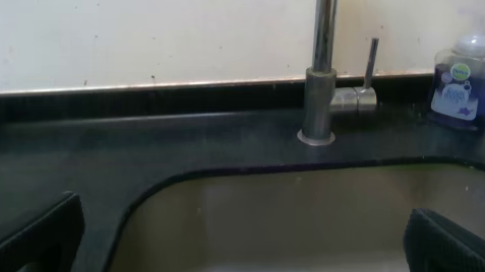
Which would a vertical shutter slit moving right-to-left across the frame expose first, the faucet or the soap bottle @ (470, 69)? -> the soap bottle
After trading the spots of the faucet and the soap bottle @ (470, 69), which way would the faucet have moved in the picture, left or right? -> right
